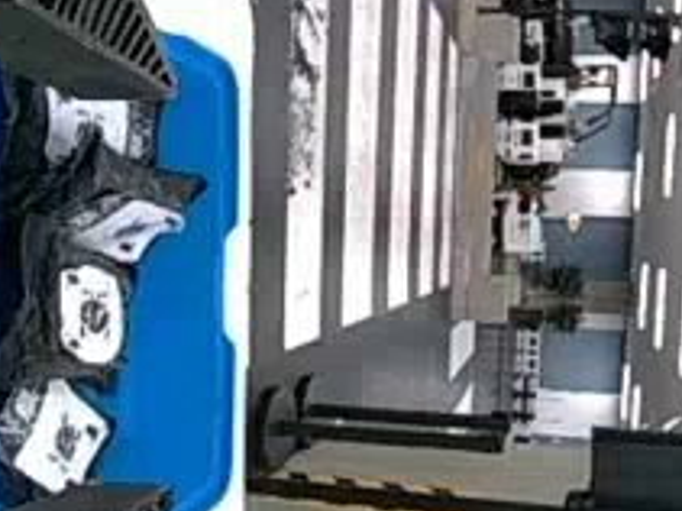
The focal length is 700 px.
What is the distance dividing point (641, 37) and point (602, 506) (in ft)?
19.11

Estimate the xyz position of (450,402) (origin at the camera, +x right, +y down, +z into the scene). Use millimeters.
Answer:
(1126, 1501, 6987)

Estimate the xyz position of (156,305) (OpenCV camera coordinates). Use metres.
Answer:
(-0.131, 0.037, 0.523)

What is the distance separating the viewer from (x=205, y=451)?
1.713 ft

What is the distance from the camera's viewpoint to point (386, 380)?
14.536 feet

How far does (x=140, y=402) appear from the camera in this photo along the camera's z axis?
20.66 inches

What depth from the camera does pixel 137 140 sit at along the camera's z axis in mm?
475

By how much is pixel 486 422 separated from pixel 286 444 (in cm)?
79.6

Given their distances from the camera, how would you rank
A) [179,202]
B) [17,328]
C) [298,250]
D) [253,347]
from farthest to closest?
[298,250], [253,347], [179,202], [17,328]

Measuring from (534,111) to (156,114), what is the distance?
366.02 inches

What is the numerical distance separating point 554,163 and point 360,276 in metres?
6.90

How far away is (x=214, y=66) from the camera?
1.638 feet

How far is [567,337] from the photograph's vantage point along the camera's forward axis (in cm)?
1023.3

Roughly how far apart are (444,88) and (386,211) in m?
2.02

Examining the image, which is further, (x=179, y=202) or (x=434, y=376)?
(x=434, y=376)

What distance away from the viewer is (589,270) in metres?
10.11

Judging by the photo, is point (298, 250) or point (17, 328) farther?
point (298, 250)

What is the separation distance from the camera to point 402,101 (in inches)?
174.57

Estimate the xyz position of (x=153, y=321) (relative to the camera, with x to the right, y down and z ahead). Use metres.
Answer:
(-0.133, 0.049, 0.523)

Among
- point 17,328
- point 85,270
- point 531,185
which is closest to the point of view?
point 17,328

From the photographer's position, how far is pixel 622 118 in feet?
32.91

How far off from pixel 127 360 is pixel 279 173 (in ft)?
7.29

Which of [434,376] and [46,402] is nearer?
[46,402]
